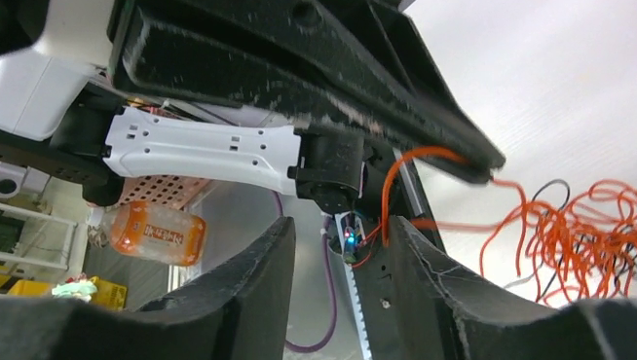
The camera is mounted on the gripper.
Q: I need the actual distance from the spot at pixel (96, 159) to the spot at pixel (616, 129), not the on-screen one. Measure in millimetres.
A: I'd say 498 millimetres.
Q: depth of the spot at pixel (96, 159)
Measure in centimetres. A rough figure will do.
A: Close to 44 centimetres.
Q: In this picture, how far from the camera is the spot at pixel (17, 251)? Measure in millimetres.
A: About 3941 millimetres from the camera.
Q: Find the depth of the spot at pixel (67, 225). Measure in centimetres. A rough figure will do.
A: 421 centimetres.
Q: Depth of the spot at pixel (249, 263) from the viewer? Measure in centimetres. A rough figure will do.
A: Approximately 10 centimetres.
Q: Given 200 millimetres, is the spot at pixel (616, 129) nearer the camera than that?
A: No.
